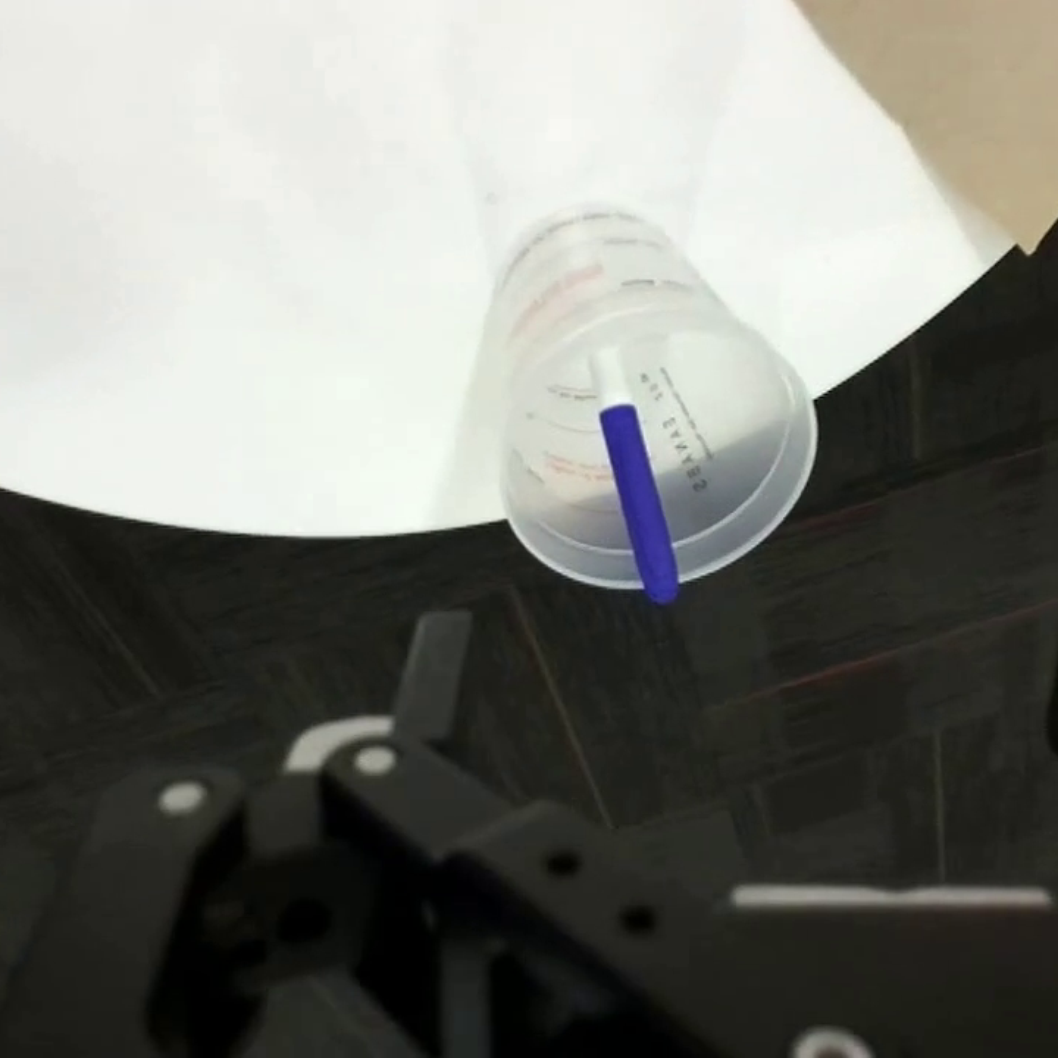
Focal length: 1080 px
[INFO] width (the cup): 8.3 centimetres
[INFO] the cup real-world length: 11.8 centimetres
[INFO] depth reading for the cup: 33.1 centimetres
